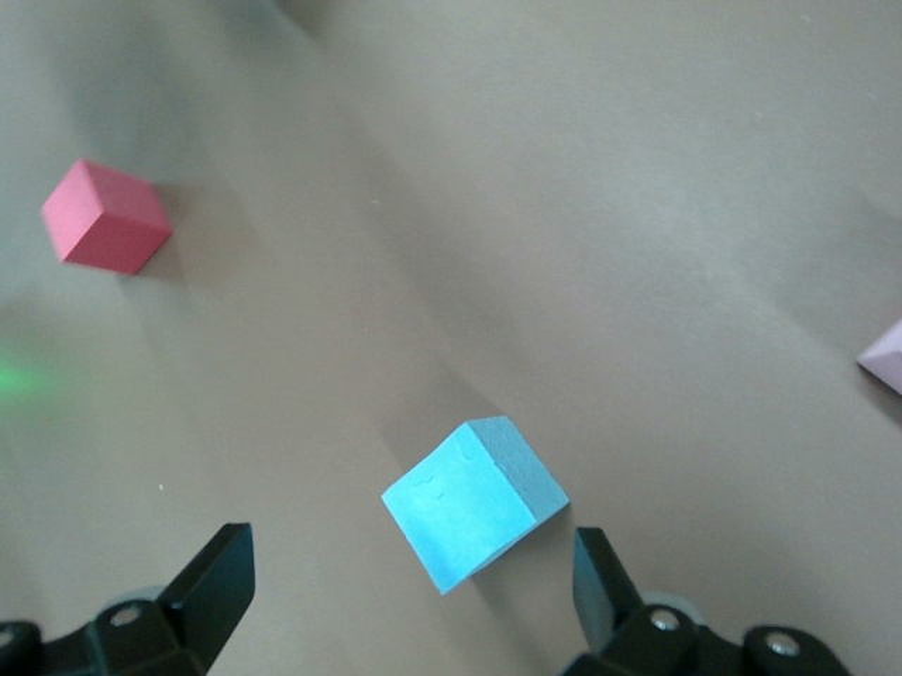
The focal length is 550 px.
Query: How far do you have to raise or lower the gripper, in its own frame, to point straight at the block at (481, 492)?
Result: 22 mm down.
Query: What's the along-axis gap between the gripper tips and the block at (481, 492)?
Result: 88 mm.
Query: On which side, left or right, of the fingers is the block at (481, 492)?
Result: Right.
